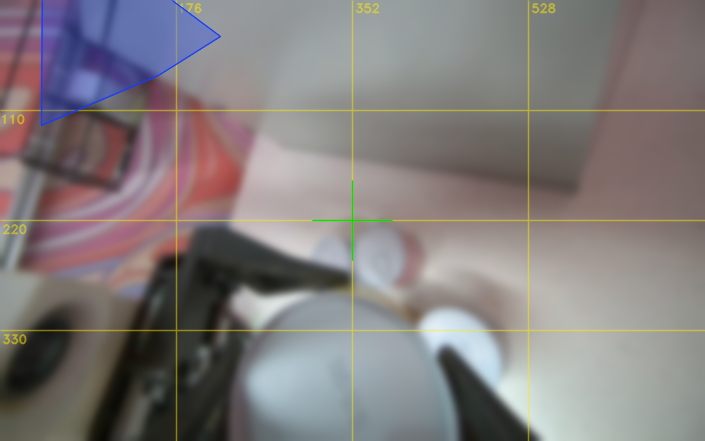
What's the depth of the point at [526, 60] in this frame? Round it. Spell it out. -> Twelve centimetres.
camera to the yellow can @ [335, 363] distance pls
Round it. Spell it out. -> Eight centimetres.
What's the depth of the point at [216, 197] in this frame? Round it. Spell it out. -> Seventy-three centimetres.
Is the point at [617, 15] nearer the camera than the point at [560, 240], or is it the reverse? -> The point at [617, 15].
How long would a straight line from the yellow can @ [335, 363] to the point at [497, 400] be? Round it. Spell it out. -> Five centimetres.
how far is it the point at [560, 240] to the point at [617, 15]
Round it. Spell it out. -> Twenty-one centimetres.
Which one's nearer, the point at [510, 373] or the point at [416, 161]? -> The point at [510, 373].
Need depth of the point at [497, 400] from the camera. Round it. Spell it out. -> Seven centimetres.
